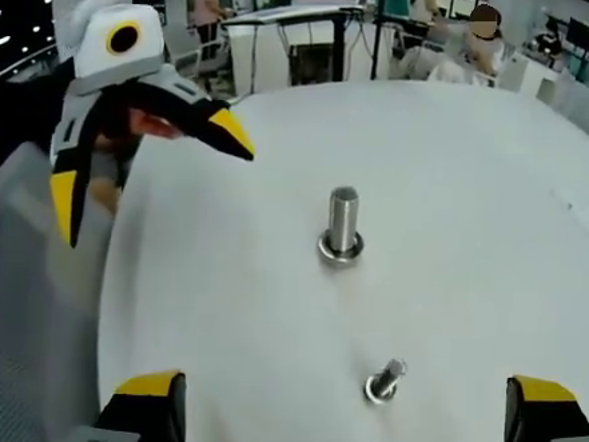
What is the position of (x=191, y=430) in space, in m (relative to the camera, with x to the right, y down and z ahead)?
(-0.075, 0.134, 0.141)

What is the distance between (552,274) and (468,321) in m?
0.13

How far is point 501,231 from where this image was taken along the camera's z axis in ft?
0.79

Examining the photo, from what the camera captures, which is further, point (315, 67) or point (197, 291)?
point (315, 67)

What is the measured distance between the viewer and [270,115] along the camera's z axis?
17.95 inches

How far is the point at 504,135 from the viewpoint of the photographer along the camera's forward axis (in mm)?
410

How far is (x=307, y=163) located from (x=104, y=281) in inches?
10.39

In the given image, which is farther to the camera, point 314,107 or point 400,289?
point 314,107

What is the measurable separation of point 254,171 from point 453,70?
1.92 m

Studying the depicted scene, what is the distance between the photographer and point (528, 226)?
24.4 cm

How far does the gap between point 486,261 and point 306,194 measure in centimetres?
19.3

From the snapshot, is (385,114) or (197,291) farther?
(385,114)

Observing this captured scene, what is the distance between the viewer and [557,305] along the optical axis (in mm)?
170

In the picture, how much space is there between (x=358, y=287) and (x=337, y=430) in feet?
0.36

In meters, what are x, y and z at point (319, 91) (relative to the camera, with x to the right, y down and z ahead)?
(0.044, -0.266, 0.535)

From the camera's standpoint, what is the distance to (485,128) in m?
0.42

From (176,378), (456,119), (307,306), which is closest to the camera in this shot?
(176,378)

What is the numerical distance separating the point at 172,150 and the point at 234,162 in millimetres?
130

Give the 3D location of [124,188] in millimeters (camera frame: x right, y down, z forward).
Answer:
(-242, -52, 350)

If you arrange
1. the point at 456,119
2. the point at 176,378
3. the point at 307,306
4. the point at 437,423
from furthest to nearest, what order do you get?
1. the point at 456,119
2. the point at 307,306
3. the point at 437,423
4. the point at 176,378

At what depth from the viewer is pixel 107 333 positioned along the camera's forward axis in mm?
197

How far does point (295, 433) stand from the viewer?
138 millimetres

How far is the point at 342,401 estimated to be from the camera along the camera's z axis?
0.494 feet
